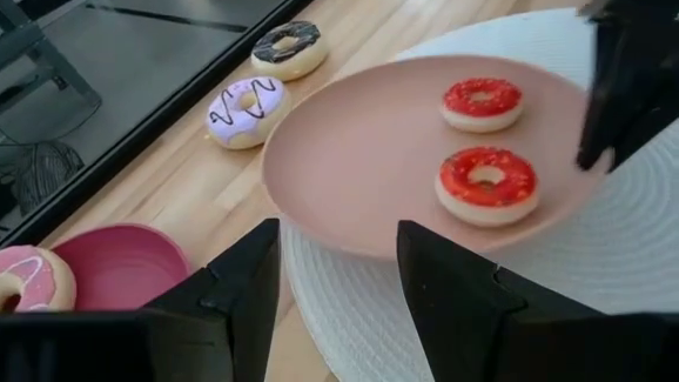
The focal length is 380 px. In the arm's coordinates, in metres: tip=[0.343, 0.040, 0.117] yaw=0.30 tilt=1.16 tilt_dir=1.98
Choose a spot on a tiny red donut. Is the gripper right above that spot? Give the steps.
Tiny red donut: pixel (482, 98)
Going straight down, the gripper lands at: (387, 380)
Error right in the image ≈ 0.089 m
Error up in the image ≈ 0.145 m
Image right, in the arm's axes = (cos(yaw), sin(yaw)) = (cos(0.30), sin(0.30)) = (0.955, 0.296)
Image up, in the arm's axes = (-sin(yaw), cos(yaw)) = (-0.296, 0.955)
Move = error right · image right + error up · image up = 0.089 · (0.955, 0.296) + 0.145 · (-0.296, 0.955) = (0.042, 0.165) m
Goal = tip + move = (0.343, 0.040) + (0.042, 0.165) = (0.385, 0.205) m
Length of the move = √(0.042² + 0.165²) = 0.170 m
Lined up (within 0.02 m)? 0.170 ≥ 0.02, so no
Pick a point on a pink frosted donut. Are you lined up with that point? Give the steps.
Pink frosted donut: pixel (22, 270)
Going straight down, the gripper lands at: (387, 380)
Error right in the image ≈ -0.239 m
Error up in the image ≈ 0.078 m
Image right, in the arm's axes = (cos(yaw), sin(yaw)) = (cos(0.30), sin(0.30)) = (0.955, 0.296)
Image up, in the arm's axes = (-sin(yaw), cos(yaw)) = (-0.296, 0.955)
Move = error right · image right + error up · image up = -0.239 · (0.955, 0.296) + 0.078 · (-0.296, 0.955) = (-0.251, 0.004) m
Goal = tip + move = (0.343, 0.040) + (-0.251, 0.004) = (0.092, 0.044) m
Length of the move = √((-0.251)² + 0.004²) = 0.251 m
Lined up (within 0.02 m)? 0.251 ≥ 0.02, so no
